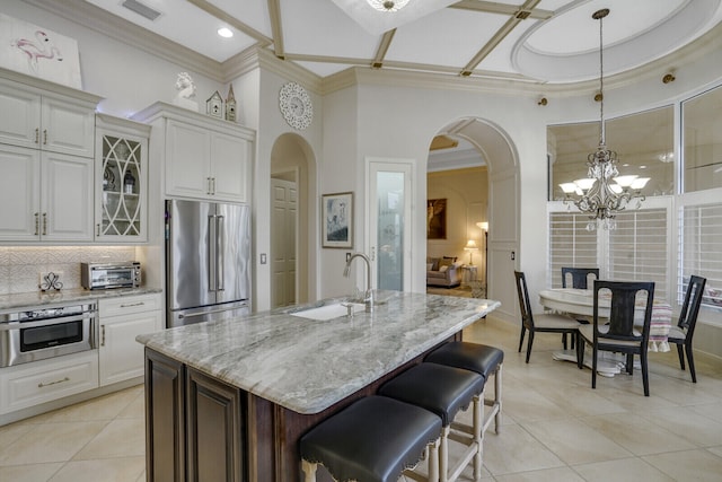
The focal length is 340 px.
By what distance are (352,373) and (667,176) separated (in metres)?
5.11

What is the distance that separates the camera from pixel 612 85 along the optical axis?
4609 millimetres

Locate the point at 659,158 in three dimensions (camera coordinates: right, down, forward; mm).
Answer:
(3793, -1047, 4375)

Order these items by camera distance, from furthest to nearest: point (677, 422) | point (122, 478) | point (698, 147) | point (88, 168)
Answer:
point (698, 147), point (88, 168), point (677, 422), point (122, 478)

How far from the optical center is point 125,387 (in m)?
3.10

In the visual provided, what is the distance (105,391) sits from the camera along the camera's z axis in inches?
117

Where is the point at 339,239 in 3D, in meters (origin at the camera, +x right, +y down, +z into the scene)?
(-0.29, -0.01, 4.57)

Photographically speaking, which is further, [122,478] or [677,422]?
[677,422]

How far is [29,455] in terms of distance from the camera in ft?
7.04

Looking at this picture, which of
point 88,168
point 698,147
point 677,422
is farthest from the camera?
point 698,147

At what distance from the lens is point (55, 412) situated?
2.67 metres

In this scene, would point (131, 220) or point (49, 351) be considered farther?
point (131, 220)

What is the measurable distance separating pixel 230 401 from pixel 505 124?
16.2ft

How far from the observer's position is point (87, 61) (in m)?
3.23

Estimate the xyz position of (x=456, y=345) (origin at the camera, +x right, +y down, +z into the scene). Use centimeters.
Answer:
(62, 69, 225)

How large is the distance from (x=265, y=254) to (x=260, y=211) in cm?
50

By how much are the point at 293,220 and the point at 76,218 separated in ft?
11.4

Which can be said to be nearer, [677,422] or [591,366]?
[677,422]

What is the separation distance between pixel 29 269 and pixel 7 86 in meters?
1.45

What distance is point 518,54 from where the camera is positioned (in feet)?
13.3

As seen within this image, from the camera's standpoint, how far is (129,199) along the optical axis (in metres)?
3.30

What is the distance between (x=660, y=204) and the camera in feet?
14.1

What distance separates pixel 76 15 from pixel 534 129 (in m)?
5.40
